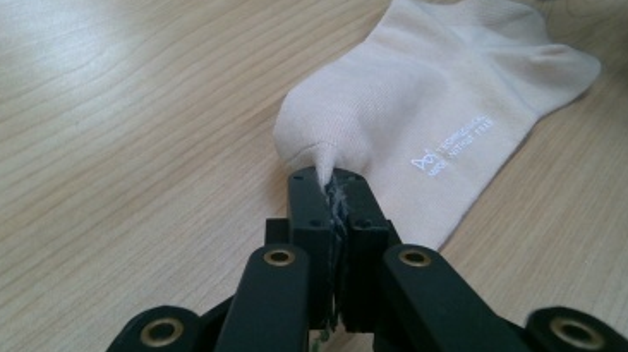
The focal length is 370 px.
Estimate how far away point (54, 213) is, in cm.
12.0
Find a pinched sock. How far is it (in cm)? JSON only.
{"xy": [416, 112], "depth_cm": 14.7}
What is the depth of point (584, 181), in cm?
14.8
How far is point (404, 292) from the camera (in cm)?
6.2
